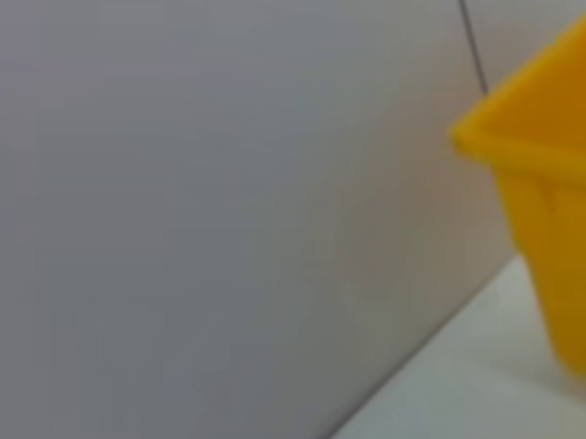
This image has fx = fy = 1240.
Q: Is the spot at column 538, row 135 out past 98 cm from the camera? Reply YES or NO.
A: NO
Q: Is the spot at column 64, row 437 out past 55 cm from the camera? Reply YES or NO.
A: NO
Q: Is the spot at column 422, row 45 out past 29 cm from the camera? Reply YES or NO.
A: YES
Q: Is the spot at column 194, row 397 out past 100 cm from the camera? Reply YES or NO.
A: NO
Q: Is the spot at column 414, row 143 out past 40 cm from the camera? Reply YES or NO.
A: YES
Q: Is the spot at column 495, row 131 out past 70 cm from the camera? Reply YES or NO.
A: NO
